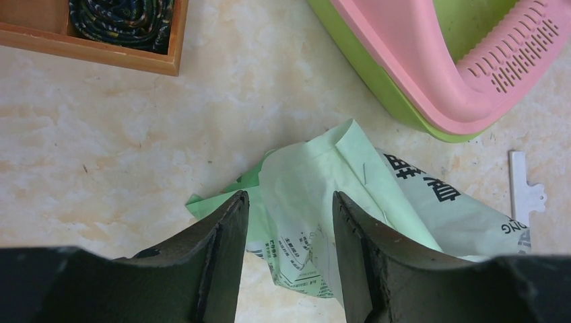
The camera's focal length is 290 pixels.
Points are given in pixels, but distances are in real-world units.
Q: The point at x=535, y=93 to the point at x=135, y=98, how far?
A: Approximately 57.7 cm.
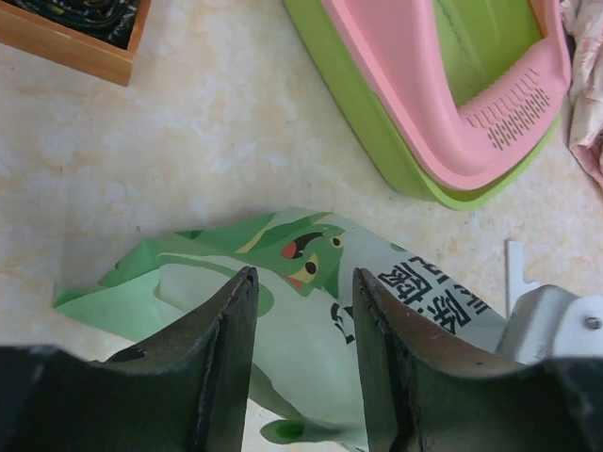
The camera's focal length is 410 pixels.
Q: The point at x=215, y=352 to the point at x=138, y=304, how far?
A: Approximately 24.3 cm.
